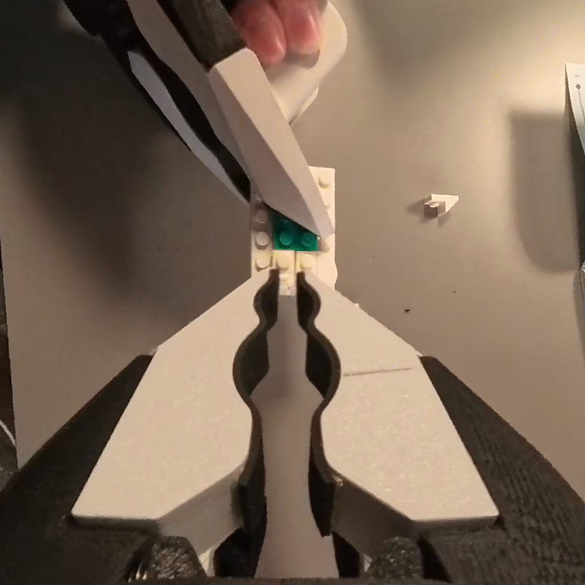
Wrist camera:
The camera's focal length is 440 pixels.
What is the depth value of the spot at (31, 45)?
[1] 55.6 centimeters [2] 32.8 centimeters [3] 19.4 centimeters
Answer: 3
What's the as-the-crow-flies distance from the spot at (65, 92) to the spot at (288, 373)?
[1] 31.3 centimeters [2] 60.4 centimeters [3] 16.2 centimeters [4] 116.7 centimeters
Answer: 3
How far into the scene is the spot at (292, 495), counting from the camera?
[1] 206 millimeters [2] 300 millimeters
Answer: 1
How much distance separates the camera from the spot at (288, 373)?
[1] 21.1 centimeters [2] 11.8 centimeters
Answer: 1
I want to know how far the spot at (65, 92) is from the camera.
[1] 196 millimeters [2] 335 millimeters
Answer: 1
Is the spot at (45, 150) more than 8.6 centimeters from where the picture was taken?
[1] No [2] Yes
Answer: 2
